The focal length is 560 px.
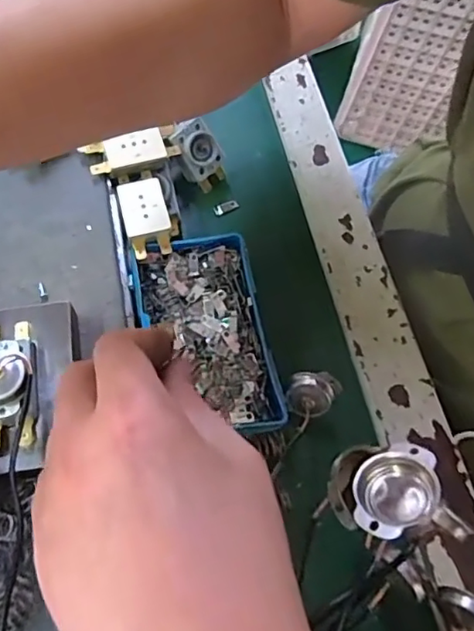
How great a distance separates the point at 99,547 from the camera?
172 mm

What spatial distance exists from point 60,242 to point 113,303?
0.168 ft

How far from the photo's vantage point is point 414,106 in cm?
107.5

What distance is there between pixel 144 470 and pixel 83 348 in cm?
15.4

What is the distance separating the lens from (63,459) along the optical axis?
18.6 cm

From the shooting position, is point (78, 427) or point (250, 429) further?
point (250, 429)

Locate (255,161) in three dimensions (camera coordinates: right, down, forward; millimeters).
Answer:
(13, -110, 390)

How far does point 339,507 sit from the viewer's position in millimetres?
216

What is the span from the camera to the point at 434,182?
0.404m

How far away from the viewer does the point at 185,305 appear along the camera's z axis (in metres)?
0.343

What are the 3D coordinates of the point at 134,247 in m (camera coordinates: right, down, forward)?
(-0.062, -0.041, 0.329)

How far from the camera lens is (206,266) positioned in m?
0.345

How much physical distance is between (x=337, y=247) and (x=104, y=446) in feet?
0.786

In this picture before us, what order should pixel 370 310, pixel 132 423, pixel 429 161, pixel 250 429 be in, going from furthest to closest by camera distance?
pixel 429 161 → pixel 370 310 → pixel 250 429 → pixel 132 423

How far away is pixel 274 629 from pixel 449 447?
0.683ft

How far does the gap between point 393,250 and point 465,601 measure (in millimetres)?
194

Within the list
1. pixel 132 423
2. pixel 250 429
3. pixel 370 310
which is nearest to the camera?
pixel 132 423

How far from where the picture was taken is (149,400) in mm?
185

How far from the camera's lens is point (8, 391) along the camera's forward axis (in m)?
0.257

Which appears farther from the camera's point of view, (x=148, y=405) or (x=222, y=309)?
(x=222, y=309)

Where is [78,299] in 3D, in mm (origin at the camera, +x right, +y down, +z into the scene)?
(-92, -10, 317)

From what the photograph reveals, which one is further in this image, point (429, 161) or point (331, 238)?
point (429, 161)

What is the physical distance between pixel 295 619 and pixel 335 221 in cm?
25.9
